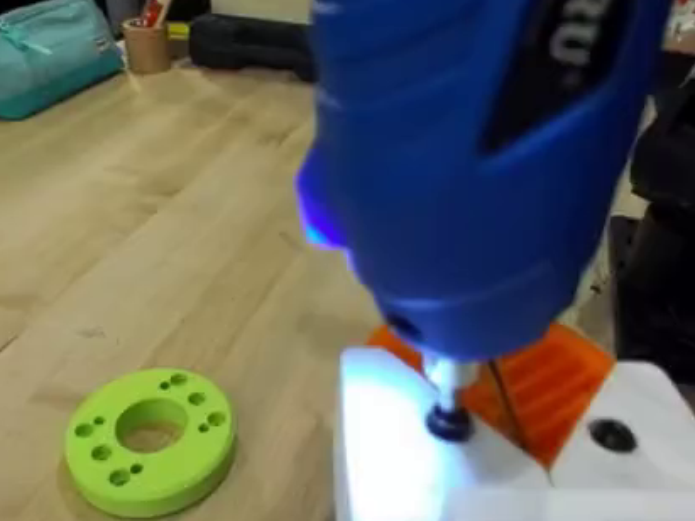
Prompt: Tell me how far into the scene pixel (x=169, y=151) sits, measured from the camera. Measure in mm. Digits only.
Response: 636

Prompt: Quick one: depth of pixel (x=288, y=449), in mm? Digits only.
Response: 343

Prompt: Pixel (x=482, y=200) vs pixel (x=142, y=274): is the first one farther from the camera? Write 1 for yes and 0 for no.
Response: 0

Prompt: Which has the larger depth value, pixel (x=208, y=80) or pixel (x=455, y=212)?
Response: pixel (x=208, y=80)

